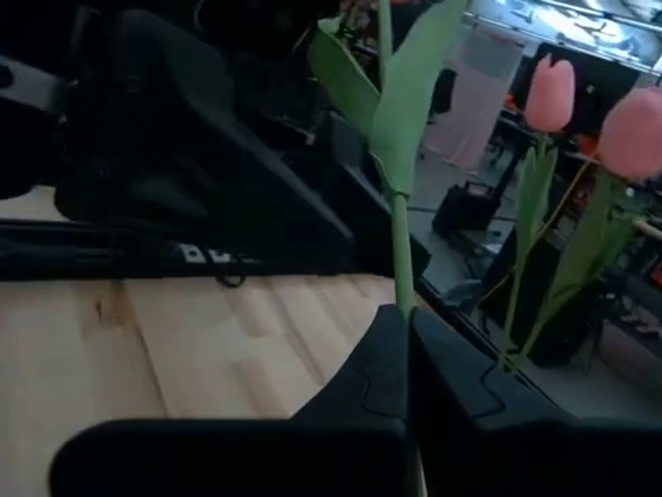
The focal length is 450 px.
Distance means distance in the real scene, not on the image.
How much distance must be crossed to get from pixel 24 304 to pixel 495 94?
16.843 ft

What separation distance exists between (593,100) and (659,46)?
221.2 cm

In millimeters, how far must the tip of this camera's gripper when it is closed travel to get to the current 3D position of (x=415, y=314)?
10

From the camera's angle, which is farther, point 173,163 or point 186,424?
point 173,163

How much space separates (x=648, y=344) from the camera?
2.582 meters

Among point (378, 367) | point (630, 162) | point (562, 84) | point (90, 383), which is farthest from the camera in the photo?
point (90, 383)

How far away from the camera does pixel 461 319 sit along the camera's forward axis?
594 millimetres

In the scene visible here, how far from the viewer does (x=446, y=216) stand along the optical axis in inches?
128.01

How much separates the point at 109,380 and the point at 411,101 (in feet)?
1.052

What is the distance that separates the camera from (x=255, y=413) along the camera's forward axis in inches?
14.52

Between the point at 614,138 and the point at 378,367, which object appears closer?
the point at 378,367

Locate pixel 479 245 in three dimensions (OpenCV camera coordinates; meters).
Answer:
(1.053, -0.024, 3.079)

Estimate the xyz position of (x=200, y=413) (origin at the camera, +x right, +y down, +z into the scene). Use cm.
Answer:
(-10.0, 12.8, 35.2)

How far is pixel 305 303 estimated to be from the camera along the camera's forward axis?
1.729 ft

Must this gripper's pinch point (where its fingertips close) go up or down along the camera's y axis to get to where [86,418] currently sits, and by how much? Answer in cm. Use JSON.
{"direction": "down", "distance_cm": 9.9}

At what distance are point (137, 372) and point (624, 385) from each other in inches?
106.79

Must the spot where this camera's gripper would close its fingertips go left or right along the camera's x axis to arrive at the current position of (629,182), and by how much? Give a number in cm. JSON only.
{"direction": "right", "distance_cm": 14.3}

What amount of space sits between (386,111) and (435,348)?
83 mm

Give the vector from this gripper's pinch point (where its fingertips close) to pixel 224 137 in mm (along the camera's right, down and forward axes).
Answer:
(-45, -46, 1)

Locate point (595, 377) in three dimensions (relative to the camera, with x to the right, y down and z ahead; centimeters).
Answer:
(142.8, 69.8, 228.3)

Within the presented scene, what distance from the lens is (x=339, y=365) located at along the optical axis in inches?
17.88

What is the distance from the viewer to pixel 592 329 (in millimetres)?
2184

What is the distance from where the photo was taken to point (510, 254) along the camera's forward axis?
232.6 cm

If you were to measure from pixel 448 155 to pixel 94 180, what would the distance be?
541.5cm

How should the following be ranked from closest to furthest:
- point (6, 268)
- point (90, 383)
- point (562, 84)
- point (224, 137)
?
1. point (224, 137)
2. point (562, 84)
3. point (90, 383)
4. point (6, 268)

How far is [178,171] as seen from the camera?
11.6 centimetres

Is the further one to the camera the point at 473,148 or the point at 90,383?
the point at 473,148
